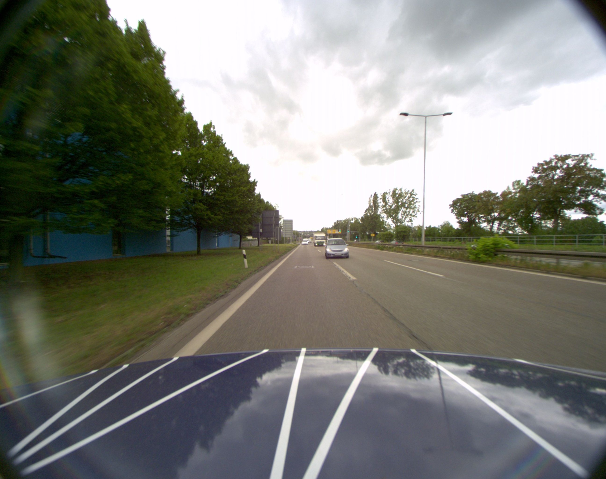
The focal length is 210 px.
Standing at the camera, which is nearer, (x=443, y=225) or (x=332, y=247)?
(x=332, y=247)

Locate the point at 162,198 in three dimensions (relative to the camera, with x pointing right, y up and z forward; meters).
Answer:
(-5.22, 1.59, 7.84)

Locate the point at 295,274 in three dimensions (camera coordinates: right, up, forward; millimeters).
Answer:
(-412, -1556, 10162)

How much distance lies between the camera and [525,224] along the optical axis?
32439mm

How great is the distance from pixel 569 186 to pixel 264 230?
36880 mm

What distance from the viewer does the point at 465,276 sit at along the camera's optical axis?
8286 millimetres

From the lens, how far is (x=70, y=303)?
564 centimetres

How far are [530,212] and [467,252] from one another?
33.0 meters

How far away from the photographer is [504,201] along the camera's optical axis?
3781 centimetres

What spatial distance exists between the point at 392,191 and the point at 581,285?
71.4m

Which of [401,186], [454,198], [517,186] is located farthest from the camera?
[401,186]

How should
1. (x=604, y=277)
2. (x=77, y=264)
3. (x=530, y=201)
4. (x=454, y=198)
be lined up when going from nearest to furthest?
(x=604, y=277) → (x=77, y=264) → (x=530, y=201) → (x=454, y=198)

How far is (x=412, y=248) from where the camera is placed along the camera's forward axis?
19.2 m

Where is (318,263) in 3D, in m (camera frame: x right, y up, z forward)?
(0.98, -1.43, 14.26)

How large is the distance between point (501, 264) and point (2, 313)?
1665 cm

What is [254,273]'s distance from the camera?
10629 millimetres

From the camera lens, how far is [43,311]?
5.01 m

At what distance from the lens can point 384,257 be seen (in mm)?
16578

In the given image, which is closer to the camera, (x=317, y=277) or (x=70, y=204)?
(x=70, y=204)

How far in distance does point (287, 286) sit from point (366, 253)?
1582 cm

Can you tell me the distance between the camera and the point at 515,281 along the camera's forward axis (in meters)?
7.21

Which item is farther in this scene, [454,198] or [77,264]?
[454,198]

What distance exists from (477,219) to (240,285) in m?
50.5
